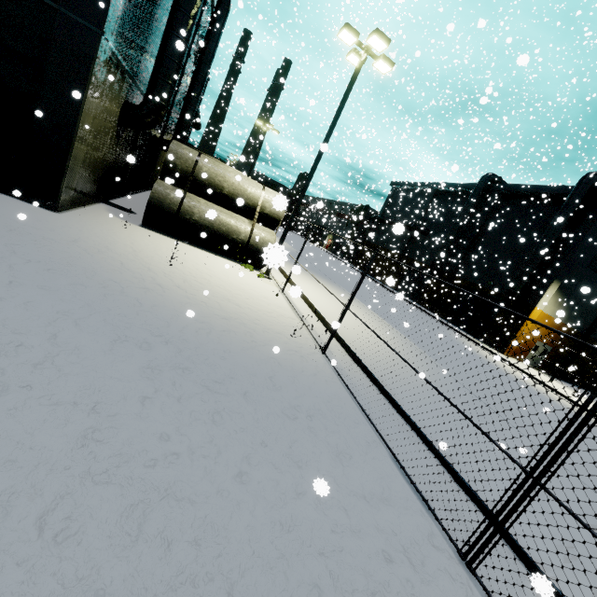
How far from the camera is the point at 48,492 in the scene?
8.12 feet

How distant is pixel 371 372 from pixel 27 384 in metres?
7.56

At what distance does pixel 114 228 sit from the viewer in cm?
1030

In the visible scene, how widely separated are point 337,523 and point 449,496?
2.48 m

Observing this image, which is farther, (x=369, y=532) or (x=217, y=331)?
(x=217, y=331)

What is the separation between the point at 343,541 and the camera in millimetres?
3238

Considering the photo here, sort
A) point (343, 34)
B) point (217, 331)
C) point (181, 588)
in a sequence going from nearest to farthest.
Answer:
point (181, 588) < point (217, 331) < point (343, 34)

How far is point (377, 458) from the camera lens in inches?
192

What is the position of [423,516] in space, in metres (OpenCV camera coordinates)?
(1.72, 3.01, 4.12)

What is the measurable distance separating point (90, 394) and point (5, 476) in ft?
3.81

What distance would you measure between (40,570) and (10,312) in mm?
3585

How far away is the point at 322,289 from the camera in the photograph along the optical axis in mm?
16500

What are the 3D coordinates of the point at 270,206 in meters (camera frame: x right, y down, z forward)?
(-1.36, -4.40, 14.29)

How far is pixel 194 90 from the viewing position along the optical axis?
23.5m

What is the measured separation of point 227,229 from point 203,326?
7703 millimetres

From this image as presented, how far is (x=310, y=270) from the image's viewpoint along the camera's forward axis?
21422 millimetres

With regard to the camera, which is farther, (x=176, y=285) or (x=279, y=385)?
(x=176, y=285)

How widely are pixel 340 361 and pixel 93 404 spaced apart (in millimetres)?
5869

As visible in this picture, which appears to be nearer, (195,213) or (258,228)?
(195,213)

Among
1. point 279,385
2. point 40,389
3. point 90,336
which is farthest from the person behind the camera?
point 279,385

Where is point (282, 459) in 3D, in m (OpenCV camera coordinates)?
(-0.21, 2.12, 3.93)

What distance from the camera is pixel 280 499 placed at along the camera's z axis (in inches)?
133

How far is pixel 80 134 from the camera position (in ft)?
29.0
